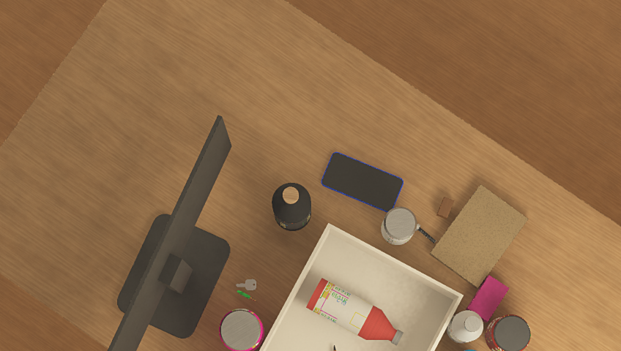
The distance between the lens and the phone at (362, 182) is three hundred twenty-two centimetres.
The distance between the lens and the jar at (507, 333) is three hundred five centimetres.
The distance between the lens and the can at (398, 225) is three hundred ten centimetres.
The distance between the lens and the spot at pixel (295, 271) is three hundred twenty-one centimetres.
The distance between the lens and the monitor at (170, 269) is two hundred ninety-three centimetres.
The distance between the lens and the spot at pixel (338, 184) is three hundred twenty-two centimetres.
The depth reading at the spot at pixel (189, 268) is three hundred twelve centimetres.
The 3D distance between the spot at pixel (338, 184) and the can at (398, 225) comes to nineteen centimetres.
